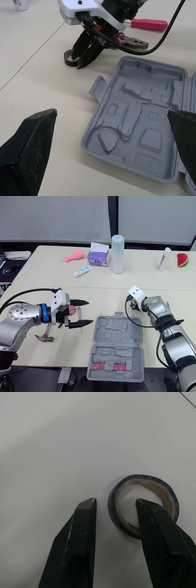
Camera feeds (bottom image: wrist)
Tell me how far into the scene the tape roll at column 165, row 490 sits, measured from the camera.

approx. 97 millimetres

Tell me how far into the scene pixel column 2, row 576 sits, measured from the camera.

approx. 87 millimetres

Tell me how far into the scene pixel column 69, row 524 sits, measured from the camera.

approx. 70 millimetres

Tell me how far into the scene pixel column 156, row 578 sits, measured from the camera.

approx. 65 millimetres

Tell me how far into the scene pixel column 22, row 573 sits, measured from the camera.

approx. 89 millimetres

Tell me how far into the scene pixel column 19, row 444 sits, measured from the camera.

approx. 109 millimetres

